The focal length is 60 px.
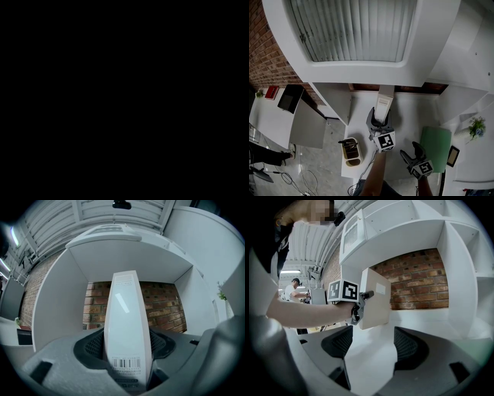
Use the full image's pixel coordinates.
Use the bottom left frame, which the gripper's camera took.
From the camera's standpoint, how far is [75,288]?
216 mm

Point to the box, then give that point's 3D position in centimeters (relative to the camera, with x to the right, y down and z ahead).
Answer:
(126, 315), at (0.3, 2.3, 7.7)

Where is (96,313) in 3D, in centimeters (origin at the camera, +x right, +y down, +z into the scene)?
(-17.6, 9.7, 34.8)

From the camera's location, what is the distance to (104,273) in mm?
295

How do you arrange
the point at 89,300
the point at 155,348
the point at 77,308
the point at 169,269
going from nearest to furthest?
the point at 155,348, the point at 77,308, the point at 169,269, the point at 89,300

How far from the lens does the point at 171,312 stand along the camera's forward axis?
39.6 cm

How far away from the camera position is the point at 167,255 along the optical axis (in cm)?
20.1

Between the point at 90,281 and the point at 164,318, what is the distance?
590 millimetres

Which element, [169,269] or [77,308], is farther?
[169,269]

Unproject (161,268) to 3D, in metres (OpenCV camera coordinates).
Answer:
(0.216, -0.173, 0.280)

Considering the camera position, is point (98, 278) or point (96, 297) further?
point (96, 297)

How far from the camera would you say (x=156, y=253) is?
0.197 metres

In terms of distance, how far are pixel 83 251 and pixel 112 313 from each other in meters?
0.265

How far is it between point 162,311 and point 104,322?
0.420 metres

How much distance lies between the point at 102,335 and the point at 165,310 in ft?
1.583

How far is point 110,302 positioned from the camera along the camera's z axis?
3.70 inches

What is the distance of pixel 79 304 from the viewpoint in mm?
248

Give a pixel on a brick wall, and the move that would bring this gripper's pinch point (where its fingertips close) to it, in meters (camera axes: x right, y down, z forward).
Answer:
(164, 303), offset (0.323, -0.006, 0.308)

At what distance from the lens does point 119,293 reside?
99 mm
